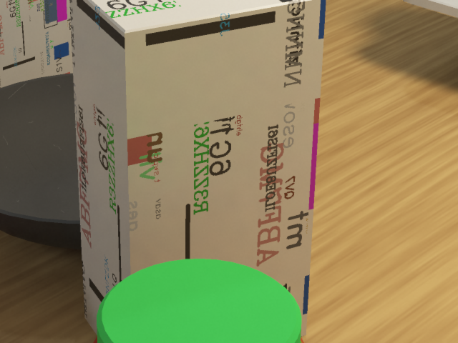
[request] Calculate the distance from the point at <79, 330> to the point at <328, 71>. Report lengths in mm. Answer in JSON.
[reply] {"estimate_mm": 341}
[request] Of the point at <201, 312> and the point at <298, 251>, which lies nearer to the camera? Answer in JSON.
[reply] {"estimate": "point at <201, 312>"}
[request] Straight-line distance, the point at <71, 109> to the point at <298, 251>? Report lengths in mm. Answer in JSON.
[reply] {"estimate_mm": 237}
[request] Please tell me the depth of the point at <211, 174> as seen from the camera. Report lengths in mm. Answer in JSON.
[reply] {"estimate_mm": 529}
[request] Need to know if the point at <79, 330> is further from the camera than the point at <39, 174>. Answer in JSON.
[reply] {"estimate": false}
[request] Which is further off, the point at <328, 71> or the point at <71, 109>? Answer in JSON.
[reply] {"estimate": "point at <328, 71>"}
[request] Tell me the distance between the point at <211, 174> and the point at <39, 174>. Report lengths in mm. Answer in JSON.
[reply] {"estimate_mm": 224}
